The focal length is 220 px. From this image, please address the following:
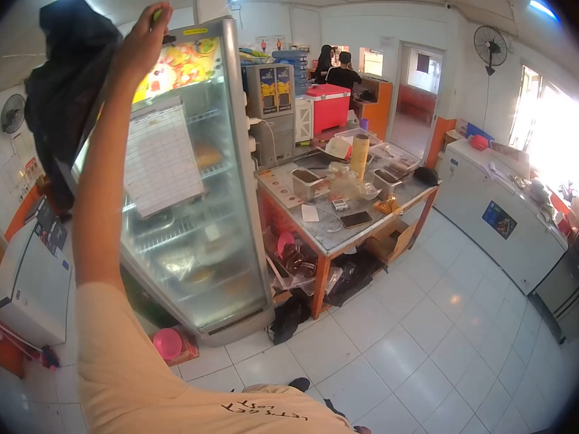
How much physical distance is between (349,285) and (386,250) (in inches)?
18.45

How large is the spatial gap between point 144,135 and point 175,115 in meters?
0.094

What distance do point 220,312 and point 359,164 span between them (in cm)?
115.6

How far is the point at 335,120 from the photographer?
6.288ft

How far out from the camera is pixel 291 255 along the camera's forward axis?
1.697 meters

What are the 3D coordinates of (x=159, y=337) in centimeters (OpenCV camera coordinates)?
(-83.0, 78.1, 109.6)

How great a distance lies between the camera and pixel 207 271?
36.50 inches

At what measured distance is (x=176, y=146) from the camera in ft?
1.637

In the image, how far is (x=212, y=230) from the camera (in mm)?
799

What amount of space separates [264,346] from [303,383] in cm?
37.4

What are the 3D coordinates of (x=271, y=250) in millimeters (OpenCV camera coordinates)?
(-137, 251, 1668)

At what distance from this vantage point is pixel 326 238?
101.5cm

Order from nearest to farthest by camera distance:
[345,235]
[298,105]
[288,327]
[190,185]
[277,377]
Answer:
[190,185], [345,235], [277,377], [288,327], [298,105]

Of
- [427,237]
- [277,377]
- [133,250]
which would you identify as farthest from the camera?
[427,237]

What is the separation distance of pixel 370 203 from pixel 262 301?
84.0cm

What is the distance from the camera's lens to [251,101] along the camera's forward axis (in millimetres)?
1162

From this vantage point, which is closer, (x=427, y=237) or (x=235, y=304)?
(x=235, y=304)

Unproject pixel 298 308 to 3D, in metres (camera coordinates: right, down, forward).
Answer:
(0.073, 0.660, 1.515)

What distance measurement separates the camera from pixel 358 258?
65.82 inches

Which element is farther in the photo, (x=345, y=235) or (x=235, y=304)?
(x=235, y=304)

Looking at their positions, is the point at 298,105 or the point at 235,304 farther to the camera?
the point at 298,105

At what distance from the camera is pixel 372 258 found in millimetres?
1691

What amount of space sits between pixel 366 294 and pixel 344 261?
31.4 centimetres
